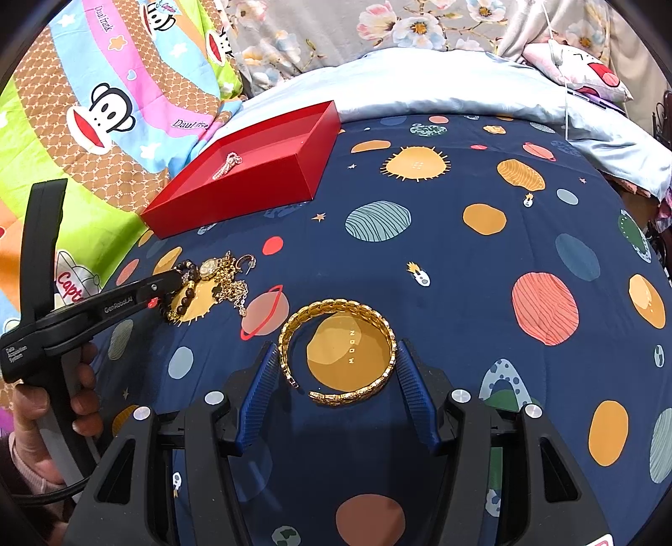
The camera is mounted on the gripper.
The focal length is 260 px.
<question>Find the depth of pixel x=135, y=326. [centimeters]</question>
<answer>19.6 cm</answer>
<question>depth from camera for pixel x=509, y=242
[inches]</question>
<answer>5.7 in</answer>
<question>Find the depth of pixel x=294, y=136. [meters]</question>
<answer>0.396 m</answer>
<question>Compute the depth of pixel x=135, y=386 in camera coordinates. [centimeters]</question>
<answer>15.0 cm</answer>
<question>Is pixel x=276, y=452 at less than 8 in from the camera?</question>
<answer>Yep</answer>
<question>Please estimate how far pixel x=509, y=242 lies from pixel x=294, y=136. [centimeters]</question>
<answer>38.8 cm</answer>
